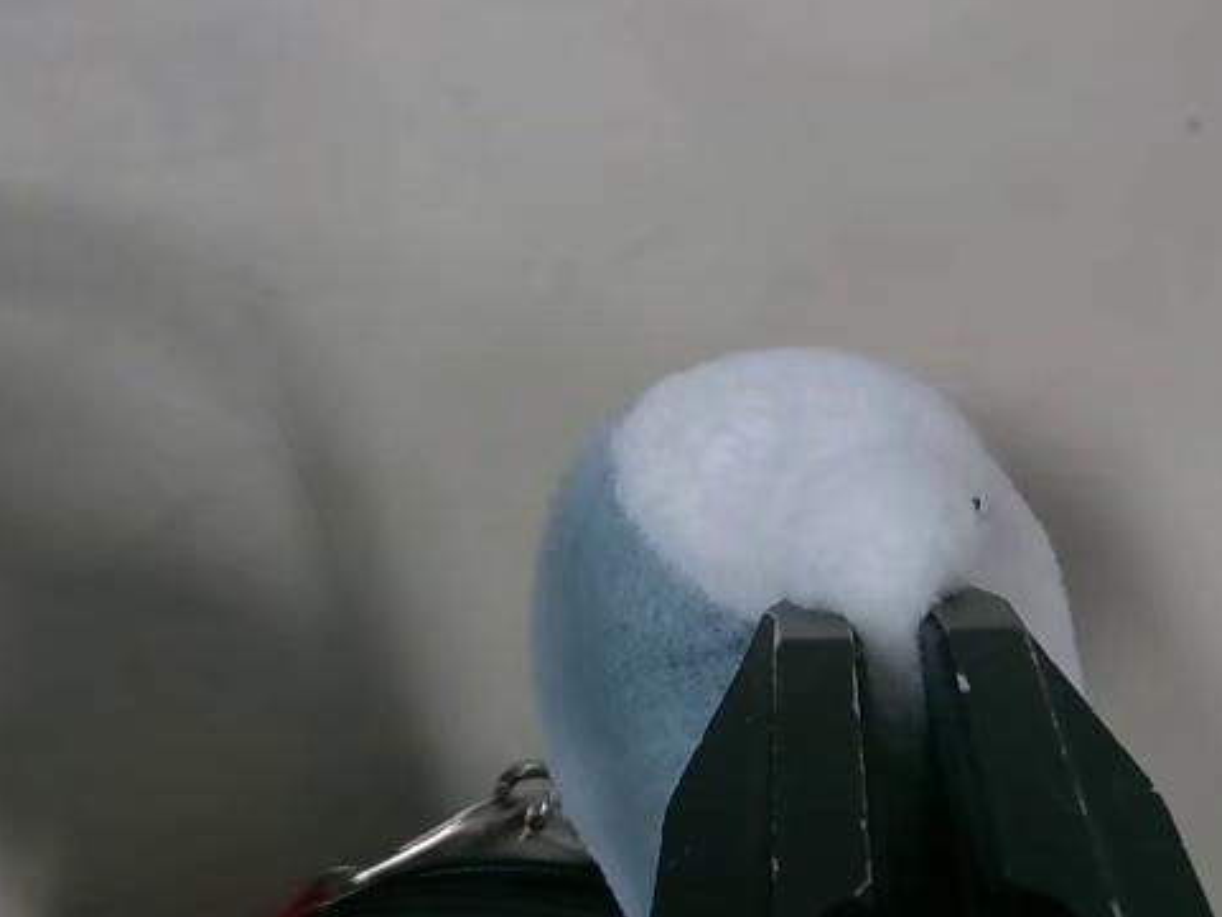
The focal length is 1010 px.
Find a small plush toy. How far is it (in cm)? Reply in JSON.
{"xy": [808, 477], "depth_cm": 10.0}
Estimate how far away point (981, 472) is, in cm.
11.1
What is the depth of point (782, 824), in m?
0.065
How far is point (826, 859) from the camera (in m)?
0.063
